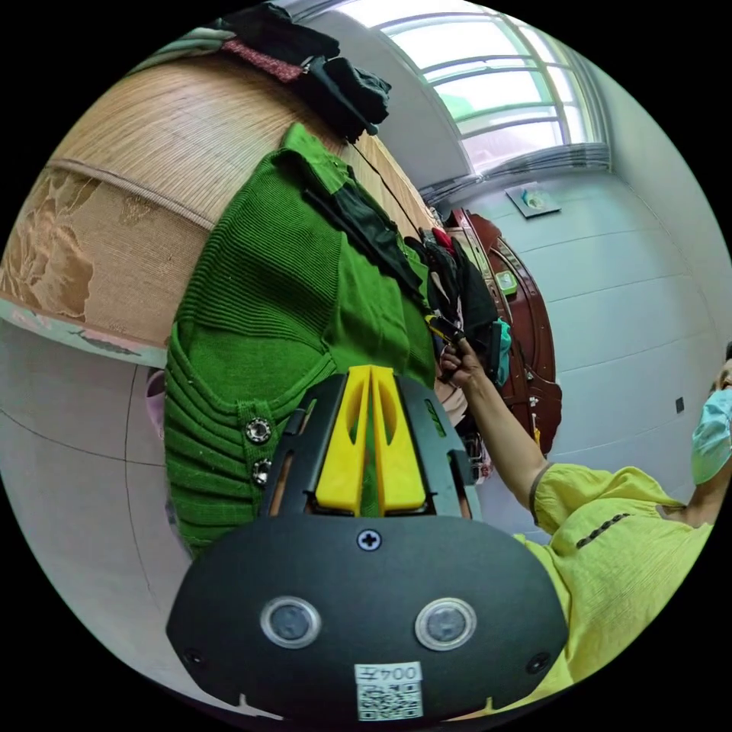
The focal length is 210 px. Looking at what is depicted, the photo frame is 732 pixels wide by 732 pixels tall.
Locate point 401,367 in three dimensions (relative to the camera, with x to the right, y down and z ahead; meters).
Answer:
(0.062, -0.013, 0.414)

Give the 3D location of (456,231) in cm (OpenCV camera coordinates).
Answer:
(91.8, -149.6, 186.5)

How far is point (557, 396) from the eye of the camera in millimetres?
1237

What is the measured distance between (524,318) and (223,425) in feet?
6.55

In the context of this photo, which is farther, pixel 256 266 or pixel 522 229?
pixel 522 229

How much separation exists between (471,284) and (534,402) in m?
1.02

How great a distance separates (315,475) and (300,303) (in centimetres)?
21.0

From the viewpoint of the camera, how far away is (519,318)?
149.8 cm

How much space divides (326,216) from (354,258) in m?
0.09

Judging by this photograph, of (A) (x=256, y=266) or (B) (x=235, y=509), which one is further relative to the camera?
(A) (x=256, y=266)

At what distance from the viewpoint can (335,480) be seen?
0.07 m

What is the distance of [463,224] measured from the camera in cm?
187.7

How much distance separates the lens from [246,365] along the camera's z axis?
0.541 feet

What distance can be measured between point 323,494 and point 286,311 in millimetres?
203

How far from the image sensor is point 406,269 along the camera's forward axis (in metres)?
0.53

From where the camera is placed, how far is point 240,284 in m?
0.17

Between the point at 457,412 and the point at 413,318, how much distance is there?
0.51 m

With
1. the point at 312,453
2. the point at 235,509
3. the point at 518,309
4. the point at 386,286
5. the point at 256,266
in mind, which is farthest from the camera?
the point at 518,309

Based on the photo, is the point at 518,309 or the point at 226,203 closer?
the point at 226,203

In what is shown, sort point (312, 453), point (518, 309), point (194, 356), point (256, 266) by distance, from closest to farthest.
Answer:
point (312, 453) → point (194, 356) → point (256, 266) → point (518, 309)

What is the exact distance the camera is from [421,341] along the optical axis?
52.4 centimetres

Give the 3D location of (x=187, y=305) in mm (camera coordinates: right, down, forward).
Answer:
(-149, -56, 132)

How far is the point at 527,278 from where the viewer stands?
4.953 feet
